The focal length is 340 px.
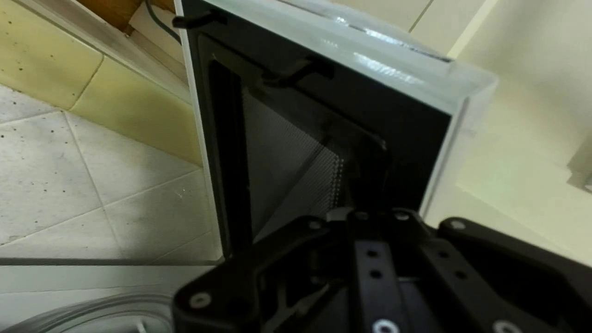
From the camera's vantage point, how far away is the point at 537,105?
0.476 metres

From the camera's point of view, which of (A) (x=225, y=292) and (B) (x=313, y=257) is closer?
(A) (x=225, y=292)

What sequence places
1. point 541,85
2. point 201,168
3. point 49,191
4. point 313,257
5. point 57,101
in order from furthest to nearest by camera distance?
point 541,85 → point 201,168 → point 49,191 → point 57,101 → point 313,257

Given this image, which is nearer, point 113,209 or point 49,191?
point 49,191

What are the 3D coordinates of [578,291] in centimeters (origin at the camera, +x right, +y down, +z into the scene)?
(7.4, 3.3, 8.9)

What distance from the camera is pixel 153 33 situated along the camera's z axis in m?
1.006

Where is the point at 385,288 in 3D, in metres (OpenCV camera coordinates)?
(0.021, 0.029, 0.082)

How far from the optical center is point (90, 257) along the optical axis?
14.10 inches

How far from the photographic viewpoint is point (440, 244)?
0.102m

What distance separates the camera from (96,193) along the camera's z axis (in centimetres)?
32.6

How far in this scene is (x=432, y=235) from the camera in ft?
0.358

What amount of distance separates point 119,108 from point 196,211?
0.167 meters

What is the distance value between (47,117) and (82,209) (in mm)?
99

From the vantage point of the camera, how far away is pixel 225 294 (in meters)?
0.088

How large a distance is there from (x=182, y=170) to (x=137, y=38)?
850mm

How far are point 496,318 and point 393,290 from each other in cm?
2.1

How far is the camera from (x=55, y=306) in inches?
11.85

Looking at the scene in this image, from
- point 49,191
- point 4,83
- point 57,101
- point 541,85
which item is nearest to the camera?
point 4,83

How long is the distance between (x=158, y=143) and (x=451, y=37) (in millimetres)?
516

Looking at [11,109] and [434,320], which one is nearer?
[434,320]

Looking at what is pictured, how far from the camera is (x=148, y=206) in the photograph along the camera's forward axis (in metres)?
0.373

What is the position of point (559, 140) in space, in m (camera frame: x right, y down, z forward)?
(0.347, -0.036, 0.451)

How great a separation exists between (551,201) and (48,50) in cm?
54.9
